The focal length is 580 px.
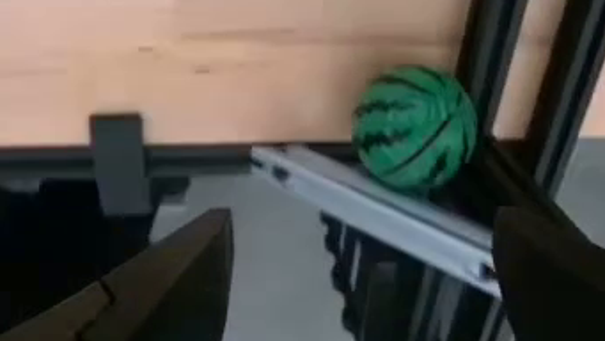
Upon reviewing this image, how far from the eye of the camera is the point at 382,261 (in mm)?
365

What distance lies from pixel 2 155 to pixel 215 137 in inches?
4.20

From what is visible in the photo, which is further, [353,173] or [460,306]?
[460,306]

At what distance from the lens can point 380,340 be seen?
1.322 ft

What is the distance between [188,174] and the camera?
1.037 feet

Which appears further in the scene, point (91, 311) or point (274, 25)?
point (274, 25)

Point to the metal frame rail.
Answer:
(377, 215)

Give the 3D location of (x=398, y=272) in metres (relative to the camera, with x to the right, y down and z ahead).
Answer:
(0.061, 0.064, 0.369)

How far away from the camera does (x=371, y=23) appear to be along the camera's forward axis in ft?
0.926

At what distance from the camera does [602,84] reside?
321mm

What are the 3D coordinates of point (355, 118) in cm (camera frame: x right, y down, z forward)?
(2.7, -2.6, 28.6)

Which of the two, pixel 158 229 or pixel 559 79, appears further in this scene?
pixel 158 229

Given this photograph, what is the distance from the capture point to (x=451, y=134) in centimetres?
26.0

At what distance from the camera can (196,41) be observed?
0.275 metres

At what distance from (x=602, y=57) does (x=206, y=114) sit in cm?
20.9

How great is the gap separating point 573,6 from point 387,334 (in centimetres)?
24.1

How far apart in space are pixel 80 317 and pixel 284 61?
23.3 centimetres

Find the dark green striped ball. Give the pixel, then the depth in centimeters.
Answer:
(412, 128), 26.1 centimeters

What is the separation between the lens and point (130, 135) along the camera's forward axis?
0.294m
